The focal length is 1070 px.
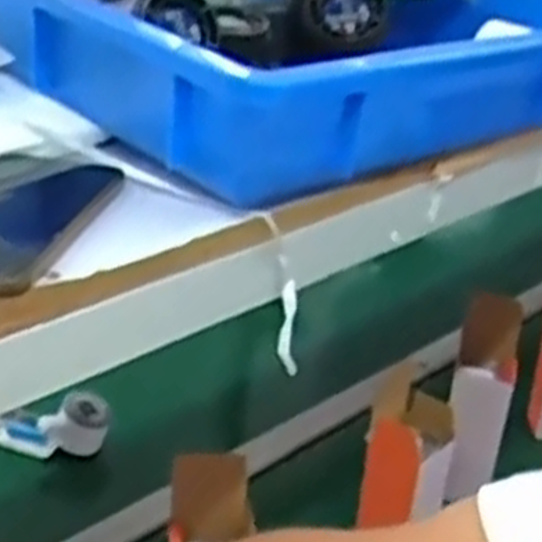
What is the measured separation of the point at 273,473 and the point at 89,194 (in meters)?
0.56

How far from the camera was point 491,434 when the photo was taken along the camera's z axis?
3.949ft

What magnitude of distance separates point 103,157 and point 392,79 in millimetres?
175

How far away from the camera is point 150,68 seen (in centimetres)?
57.4

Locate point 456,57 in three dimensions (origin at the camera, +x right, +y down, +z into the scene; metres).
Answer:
(0.109, -0.126, 0.625)

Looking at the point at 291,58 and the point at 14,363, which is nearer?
the point at 14,363

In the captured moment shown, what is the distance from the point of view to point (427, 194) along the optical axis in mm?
708

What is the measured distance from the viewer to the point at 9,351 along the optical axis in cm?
49.9

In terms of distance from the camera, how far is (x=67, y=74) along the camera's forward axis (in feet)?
2.14

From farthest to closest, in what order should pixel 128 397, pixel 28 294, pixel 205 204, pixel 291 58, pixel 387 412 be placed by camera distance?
pixel 128 397
pixel 387 412
pixel 291 58
pixel 205 204
pixel 28 294

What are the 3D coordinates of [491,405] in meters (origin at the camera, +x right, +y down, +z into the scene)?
(0.245, 0.149, 1.202)

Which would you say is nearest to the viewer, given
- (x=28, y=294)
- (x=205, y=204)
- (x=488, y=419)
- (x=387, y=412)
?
(x=28, y=294)

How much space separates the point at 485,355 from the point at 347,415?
0.26m

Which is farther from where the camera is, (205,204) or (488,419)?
(488,419)

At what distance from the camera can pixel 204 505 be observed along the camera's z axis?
35.35 inches

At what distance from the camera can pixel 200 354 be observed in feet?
6.04

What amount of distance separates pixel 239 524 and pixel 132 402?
0.97 metres

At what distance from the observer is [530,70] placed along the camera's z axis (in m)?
0.71

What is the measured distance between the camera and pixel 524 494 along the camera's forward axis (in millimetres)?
490

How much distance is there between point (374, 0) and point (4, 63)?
0.821ft

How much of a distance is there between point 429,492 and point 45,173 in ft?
2.09

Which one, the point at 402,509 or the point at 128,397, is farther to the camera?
the point at 128,397

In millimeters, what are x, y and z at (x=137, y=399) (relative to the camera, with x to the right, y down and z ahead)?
(-228, 220, 1850)
